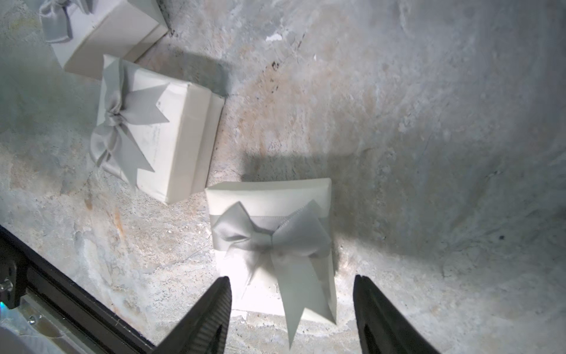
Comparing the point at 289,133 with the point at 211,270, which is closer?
the point at 289,133

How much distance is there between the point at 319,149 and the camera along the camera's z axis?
136mm

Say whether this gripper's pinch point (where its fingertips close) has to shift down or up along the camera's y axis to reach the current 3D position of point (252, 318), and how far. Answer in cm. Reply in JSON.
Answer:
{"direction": "down", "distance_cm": 6.0}

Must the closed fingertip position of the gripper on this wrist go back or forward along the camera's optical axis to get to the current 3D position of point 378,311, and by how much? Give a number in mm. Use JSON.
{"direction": "back", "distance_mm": 25}

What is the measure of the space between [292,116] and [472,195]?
11.7 cm

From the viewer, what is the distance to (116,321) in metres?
0.208

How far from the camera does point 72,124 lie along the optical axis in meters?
0.197

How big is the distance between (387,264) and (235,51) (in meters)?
0.174

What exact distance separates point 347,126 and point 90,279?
298mm

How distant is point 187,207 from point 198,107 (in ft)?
0.281

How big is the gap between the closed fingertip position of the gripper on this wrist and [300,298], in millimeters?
10

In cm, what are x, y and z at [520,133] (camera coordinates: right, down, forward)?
(12.6, -2.1, 10.8)

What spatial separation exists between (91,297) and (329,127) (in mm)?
300

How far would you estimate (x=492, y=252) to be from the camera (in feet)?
0.382

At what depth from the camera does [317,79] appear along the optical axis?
0.433 ft

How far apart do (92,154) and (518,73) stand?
25.7 centimetres

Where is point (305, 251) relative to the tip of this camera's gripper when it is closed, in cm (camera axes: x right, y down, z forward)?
(0.8, -1.5, 0.4)

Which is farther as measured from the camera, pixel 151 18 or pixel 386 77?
pixel 151 18

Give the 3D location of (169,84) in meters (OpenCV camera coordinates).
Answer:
(-0.070, -0.050, 0.118)

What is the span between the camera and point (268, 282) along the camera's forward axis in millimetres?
106

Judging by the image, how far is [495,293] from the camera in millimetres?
118

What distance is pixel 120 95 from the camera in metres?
0.125

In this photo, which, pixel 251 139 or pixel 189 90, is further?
pixel 251 139

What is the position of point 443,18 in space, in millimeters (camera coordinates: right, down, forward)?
(87, -82, 111)

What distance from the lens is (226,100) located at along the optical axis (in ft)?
0.496
